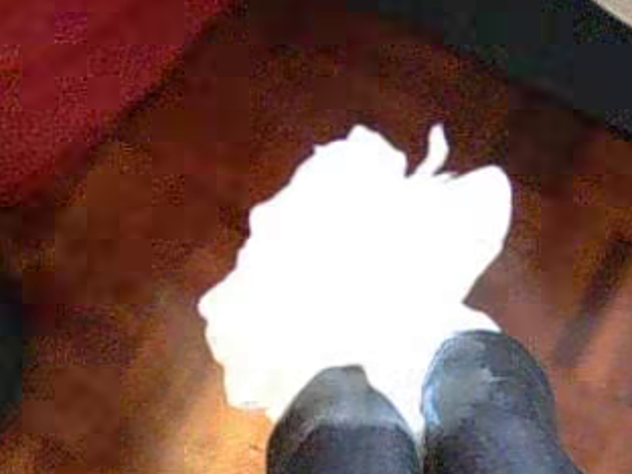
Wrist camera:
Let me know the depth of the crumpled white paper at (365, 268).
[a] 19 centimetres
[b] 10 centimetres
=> b
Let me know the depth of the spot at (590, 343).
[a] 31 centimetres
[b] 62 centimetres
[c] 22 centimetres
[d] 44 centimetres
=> b
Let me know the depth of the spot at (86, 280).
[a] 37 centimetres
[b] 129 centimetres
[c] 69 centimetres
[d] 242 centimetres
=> c
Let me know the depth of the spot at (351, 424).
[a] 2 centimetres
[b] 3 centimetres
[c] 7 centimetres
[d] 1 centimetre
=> c
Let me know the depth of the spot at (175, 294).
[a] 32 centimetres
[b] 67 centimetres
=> b
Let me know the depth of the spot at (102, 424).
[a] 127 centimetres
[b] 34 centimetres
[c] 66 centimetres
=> c
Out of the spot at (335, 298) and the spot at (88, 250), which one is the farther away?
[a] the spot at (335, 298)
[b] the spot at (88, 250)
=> b
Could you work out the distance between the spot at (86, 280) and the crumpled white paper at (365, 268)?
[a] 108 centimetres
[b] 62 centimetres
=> b
